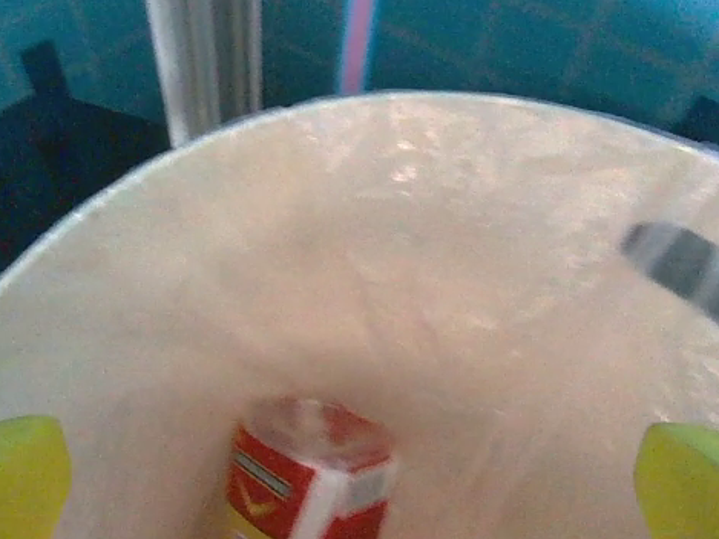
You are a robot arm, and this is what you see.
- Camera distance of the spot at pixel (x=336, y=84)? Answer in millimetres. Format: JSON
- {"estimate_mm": 301}
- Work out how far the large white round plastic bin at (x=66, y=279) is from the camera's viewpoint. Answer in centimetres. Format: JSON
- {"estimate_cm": 13.3}
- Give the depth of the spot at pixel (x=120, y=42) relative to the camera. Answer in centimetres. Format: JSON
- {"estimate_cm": 27.5}
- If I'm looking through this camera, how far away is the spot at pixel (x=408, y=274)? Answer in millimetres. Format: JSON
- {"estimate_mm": 228}
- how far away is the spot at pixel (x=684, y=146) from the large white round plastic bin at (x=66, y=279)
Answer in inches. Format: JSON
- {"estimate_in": 6.9}
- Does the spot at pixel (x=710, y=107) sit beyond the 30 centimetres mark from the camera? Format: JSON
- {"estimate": false}
